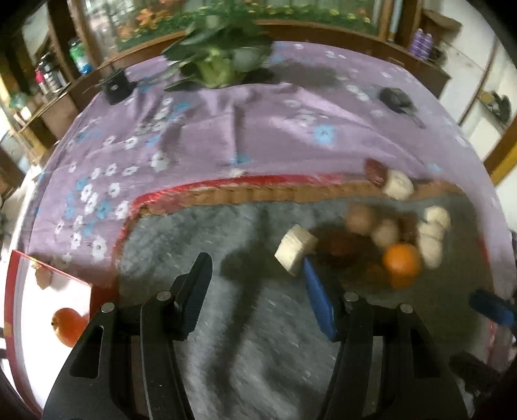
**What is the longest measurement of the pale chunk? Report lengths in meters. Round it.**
0.03 meters

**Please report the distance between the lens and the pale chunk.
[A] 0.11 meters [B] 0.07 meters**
A

